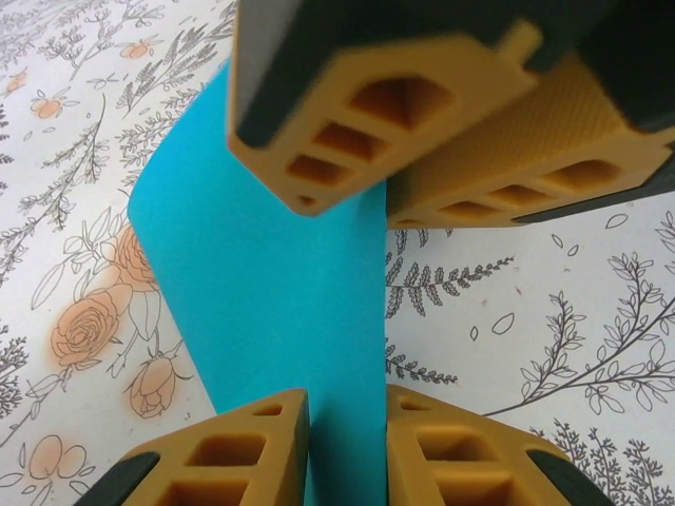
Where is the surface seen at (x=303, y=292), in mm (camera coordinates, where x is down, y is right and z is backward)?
(10, -8, -109)

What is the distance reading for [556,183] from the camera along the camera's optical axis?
64mm

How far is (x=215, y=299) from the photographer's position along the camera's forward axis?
0.137 meters

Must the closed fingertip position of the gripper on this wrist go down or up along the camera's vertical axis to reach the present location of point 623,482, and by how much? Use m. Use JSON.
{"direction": "down", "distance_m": 0.021}

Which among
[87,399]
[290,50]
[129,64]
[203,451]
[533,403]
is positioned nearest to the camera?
[290,50]

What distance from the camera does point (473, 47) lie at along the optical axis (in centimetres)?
3.5

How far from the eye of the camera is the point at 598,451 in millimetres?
104

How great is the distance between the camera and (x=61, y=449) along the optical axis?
0.432 ft

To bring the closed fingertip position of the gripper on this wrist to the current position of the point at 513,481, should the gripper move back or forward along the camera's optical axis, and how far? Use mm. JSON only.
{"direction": "back", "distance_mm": 36}

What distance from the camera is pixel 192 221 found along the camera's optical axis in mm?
146

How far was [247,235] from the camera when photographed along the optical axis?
130 mm

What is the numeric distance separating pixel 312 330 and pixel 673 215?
12.0 centimetres

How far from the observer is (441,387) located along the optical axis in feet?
0.390

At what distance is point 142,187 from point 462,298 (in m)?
0.129

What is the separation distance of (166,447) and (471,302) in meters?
0.096

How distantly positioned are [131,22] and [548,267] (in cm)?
27.2

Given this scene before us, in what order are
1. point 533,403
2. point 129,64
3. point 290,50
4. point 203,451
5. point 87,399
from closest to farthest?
point 290,50
point 203,451
point 533,403
point 87,399
point 129,64

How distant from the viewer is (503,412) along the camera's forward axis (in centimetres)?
11.3

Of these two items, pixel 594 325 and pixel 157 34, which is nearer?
pixel 594 325

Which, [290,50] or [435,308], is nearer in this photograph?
[290,50]

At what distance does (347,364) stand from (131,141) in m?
0.166

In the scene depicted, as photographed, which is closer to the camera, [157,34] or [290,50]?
[290,50]

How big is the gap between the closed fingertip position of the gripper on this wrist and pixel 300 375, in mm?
18

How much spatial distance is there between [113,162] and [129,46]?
93mm

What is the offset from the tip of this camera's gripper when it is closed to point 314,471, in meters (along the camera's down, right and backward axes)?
(0.018, -0.006, -0.006)

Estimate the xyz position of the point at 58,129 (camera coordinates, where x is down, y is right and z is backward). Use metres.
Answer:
(-0.065, -0.144, -0.215)

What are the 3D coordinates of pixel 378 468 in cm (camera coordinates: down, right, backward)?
(4.1, 0.9, -7.9)
